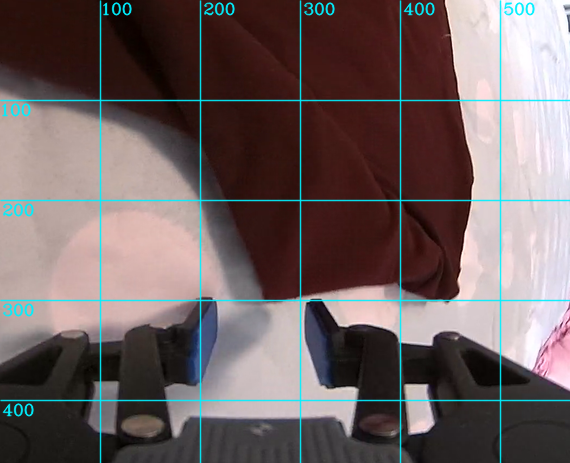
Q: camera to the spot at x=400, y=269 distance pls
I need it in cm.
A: About 20.8 centimeters from the camera.
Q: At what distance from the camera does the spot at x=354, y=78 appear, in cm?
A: Around 19.8 centimeters.
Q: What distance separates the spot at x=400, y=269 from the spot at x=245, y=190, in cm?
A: Looks like 10.1 centimeters.
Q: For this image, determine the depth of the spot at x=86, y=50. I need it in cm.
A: Its depth is about 10.7 centimeters.
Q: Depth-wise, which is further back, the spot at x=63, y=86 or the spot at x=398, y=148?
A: The spot at x=398, y=148 sits farther back.
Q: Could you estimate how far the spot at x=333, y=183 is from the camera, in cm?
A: 16.5 centimeters, roughly.
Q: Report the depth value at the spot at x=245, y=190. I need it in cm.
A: Approximately 15.1 centimeters.
